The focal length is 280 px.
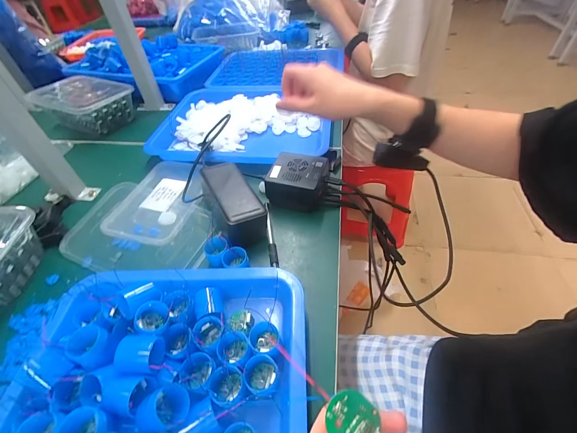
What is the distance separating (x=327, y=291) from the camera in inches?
12.76

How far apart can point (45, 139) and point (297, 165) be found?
372 millimetres

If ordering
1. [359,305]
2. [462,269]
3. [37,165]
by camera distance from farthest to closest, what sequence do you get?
[462,269]
[359,305]
[37,165]

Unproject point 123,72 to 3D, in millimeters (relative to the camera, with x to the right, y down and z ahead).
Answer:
(-397, -345, 675)

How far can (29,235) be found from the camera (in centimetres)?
36.9

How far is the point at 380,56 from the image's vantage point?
66.6 cm

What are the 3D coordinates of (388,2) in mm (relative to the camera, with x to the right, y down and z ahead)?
(210, -451, 593)

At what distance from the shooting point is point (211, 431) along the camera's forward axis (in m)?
0.227

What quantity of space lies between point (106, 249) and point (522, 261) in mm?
1421

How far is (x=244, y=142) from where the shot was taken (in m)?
0.544

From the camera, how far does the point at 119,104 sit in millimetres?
596

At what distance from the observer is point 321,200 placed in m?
0.412

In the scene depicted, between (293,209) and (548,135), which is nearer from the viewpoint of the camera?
(548,135)

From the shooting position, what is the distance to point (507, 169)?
0.346m

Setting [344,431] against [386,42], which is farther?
[386,42]

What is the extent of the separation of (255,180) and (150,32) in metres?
1.192

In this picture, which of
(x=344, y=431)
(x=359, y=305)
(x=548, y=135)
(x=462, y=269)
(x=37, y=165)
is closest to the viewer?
(x=344, y=431)

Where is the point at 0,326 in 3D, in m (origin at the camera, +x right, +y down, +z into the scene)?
(-0.330, 0.126, 0.322)

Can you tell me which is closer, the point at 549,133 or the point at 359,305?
the point at 549,133

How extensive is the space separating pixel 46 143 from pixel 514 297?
144.1cm

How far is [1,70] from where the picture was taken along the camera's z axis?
2.098 feet

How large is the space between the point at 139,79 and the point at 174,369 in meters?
0.627
